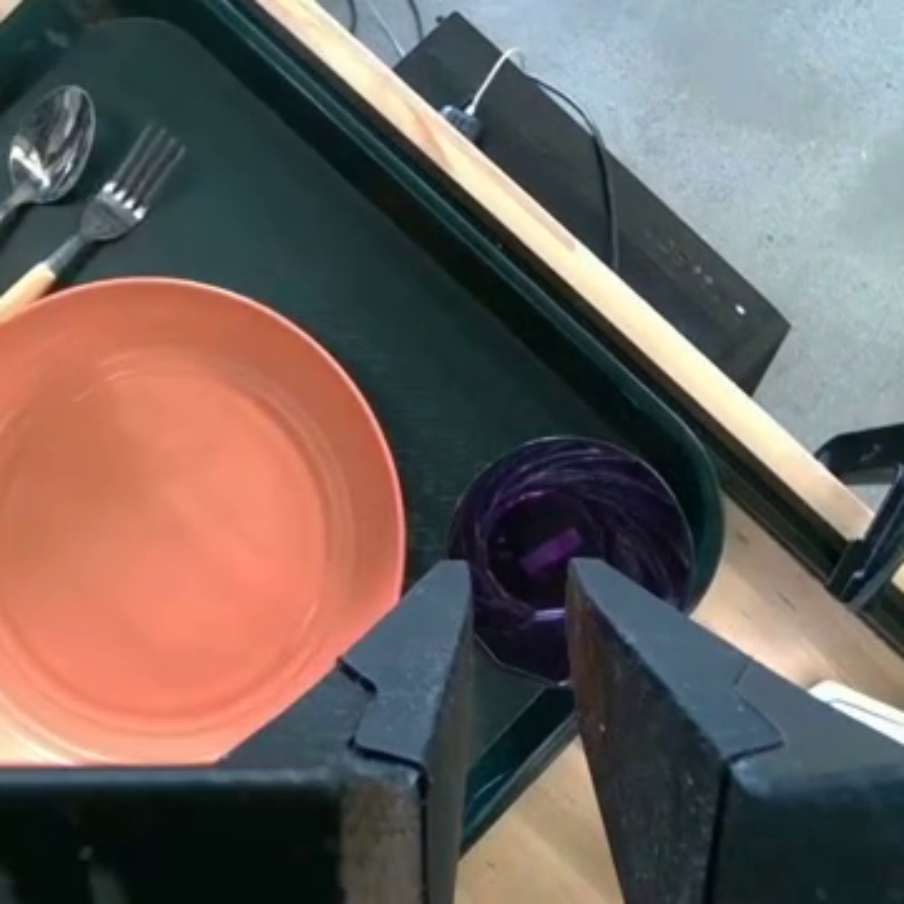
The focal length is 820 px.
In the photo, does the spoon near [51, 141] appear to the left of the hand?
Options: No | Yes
Yes
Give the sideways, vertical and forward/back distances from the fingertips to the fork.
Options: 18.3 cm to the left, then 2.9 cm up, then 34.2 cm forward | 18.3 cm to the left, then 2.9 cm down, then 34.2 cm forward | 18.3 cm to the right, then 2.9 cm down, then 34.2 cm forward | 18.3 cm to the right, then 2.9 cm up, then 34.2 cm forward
18.3 cm to the left, then 2.9 cm up, then 34.2 cm forward
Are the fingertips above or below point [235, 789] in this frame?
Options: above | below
above
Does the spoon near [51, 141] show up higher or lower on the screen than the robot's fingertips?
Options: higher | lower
higher
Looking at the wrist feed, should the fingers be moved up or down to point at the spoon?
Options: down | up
up
